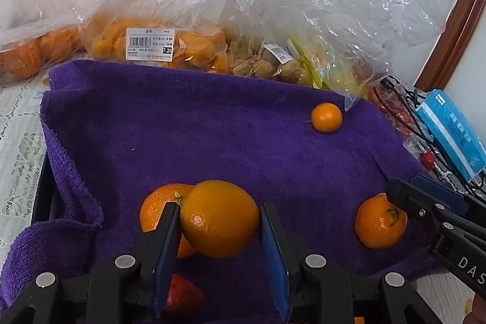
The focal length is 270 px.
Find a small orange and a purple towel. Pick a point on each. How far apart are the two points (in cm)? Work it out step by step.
Small orange: pixel (327, 118), depth ≈ 26.8 cm
Purple towel: pixel (206, 135), depth ≈ 23.0 cm
Offset in the image plane ≈ 12.6 cm
Depth offset = 26.8 − 23.0 = 3.8 cm
Total distance = √(offset in the image plane² + depth offset²) = √(12.6² + 3.8²) = 13.2 cm
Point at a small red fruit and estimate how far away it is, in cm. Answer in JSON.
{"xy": [184, 296], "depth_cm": 11.4}
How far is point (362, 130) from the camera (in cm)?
28.8
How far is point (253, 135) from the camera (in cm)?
24.7
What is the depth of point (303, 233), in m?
0.18
